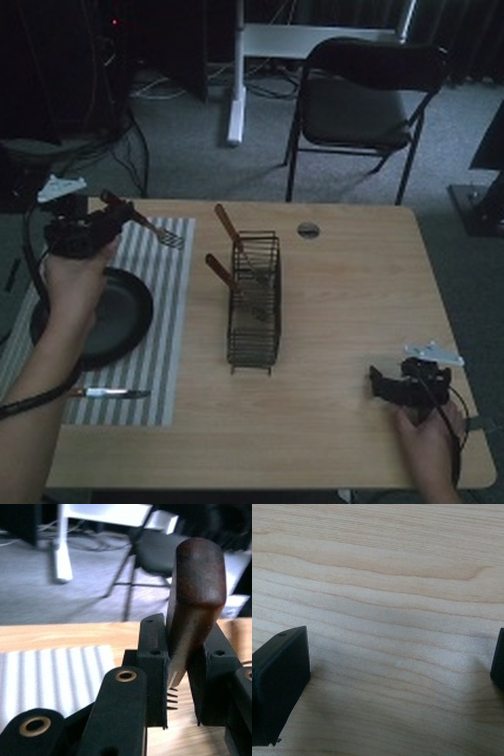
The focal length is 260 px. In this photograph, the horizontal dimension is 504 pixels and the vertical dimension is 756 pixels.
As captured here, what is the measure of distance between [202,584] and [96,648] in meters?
0.381

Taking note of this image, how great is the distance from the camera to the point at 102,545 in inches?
76.02

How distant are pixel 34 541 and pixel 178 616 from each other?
67.22 inches

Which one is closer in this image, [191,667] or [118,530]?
[191,667]

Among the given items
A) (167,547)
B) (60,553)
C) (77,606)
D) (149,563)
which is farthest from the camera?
(60,553)

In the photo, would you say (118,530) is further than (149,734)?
Yes

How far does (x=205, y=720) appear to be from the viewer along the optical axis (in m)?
0.081

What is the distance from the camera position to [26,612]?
4.165 ft

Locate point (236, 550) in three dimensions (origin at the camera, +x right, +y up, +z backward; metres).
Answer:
(1.060, 0.766, -2.347)

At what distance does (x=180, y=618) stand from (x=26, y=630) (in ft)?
1.328

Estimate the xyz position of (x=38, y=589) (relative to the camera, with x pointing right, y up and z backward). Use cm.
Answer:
(-46.7, 21.9, -141.8)

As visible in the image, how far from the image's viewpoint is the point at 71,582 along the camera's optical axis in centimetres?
151.9

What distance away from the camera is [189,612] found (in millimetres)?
67

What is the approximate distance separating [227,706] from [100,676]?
33.1 cm

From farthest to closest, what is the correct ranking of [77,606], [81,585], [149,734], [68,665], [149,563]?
[81,585] > [77,606] > [149,563] > [68,665] > [149,734]

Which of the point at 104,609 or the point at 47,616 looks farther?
the point at 104,609

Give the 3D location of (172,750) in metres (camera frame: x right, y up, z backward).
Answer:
(0.062, -0.160, -0.334)

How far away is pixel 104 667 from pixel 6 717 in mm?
148

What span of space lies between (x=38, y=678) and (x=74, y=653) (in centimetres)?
6.8

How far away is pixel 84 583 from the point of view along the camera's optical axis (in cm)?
154.1

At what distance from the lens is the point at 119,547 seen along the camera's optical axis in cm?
196.4

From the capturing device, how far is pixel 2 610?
1.251 metres

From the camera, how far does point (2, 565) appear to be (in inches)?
59.12
